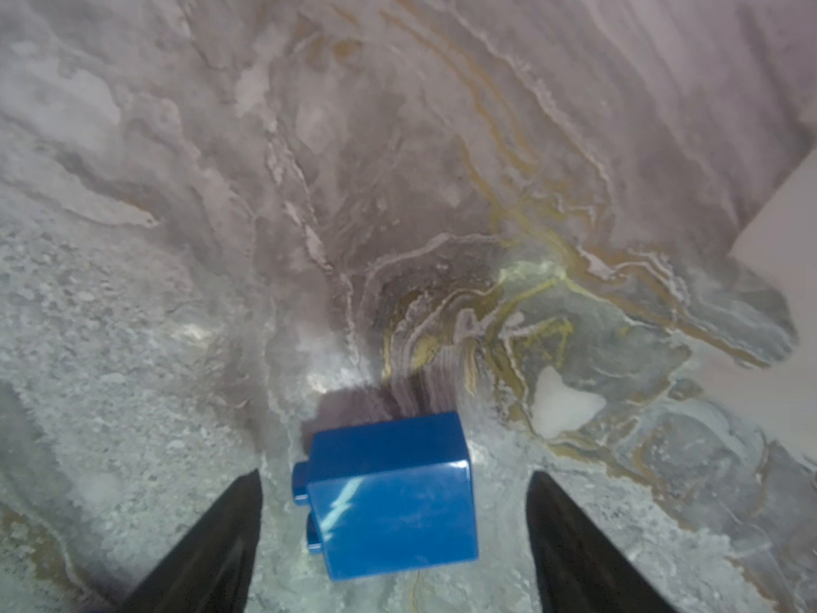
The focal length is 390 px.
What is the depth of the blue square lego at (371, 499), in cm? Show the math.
True size: about 3.8 cm
Endpoints: (312, 508), (471, 485)
Size in the image = sqrt((471 - 312)^2 + (508 - 485)^2) = 161 px
Distance = focal length * true size / size in the image = 390 * 3.8 / 161 = 9.2 cm
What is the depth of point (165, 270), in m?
0.088
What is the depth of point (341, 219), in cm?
8.6
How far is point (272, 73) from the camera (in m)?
0.076
